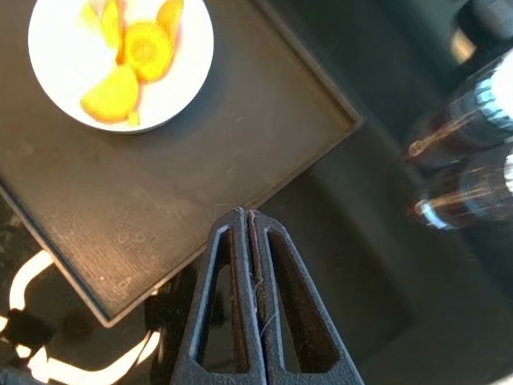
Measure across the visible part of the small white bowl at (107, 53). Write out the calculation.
Real size: about 12.4 cm
Endpoints: (30, 53), (212, 53)
Size in pixels = 212 - 30 = 182 px
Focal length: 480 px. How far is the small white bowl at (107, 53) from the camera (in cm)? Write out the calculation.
Distance = focal length * real size / size in pixels = 480 * 12.4 / 182 = 32.7 cm
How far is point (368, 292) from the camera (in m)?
0.377
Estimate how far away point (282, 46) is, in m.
0.377
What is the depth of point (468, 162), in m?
0.397
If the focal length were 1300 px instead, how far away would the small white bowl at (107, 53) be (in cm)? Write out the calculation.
Distance = focal length * real size / size in pixels = 1300 * 12.4 / 182 = 88.6 cm
